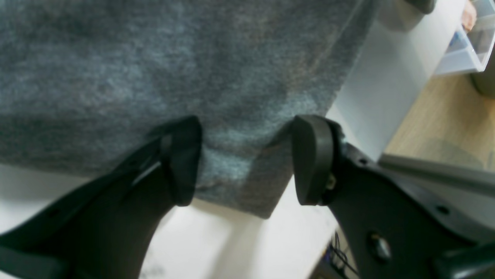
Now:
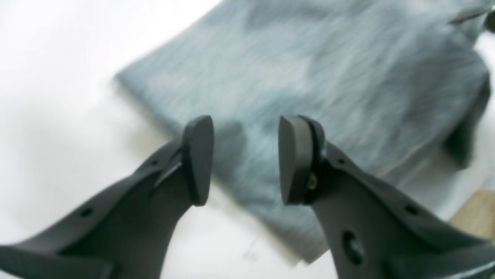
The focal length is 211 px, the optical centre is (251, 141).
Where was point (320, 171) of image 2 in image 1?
on the gripper
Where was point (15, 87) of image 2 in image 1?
out of view
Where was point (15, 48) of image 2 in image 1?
out of view
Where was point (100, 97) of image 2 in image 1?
out of view
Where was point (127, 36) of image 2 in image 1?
out of view
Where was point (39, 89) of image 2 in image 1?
out of view
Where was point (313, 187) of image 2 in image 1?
on the gripper
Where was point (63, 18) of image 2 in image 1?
out of view
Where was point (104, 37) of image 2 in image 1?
out of view
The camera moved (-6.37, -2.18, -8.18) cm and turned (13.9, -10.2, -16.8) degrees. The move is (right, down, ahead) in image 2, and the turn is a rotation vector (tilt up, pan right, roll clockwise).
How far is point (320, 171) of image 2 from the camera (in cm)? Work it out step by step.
In image 1: it moves with the camera, so can't triangulate
Estimated depth ≈ 8.6 cm
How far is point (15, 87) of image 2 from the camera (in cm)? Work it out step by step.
In image 1: out of view, so can't triangulate
Estimated depth ≈ 18.1 cm
